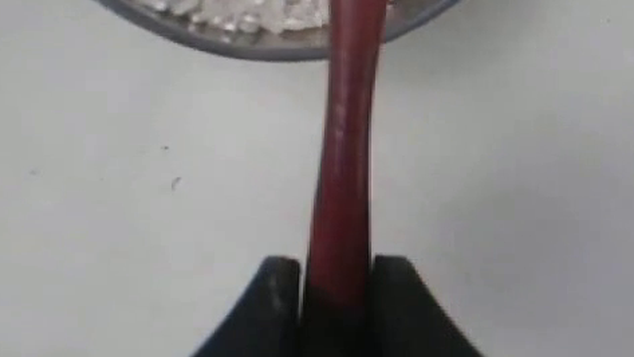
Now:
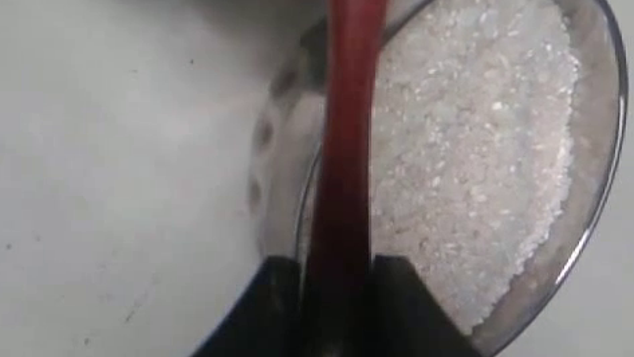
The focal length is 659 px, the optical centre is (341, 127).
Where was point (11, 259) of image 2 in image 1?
out of view
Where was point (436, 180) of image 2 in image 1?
out of view
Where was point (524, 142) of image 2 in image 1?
out of view
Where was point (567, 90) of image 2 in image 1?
out of view
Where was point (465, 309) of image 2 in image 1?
out of view
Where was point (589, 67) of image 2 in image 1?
out of view
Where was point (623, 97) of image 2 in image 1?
out of view
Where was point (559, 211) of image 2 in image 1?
out of view
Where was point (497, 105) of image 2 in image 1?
out of view
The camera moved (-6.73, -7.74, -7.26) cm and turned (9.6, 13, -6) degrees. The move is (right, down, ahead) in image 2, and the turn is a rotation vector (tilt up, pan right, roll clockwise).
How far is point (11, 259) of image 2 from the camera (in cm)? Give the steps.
Same point in image 1: out of view, so can't triangulate
Estimated depth ≈ 18.8 cm
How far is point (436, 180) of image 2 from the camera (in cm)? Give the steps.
Same point in image 1: out of view, so can't triangulate
Estimated depth ≈ 20.5 cm
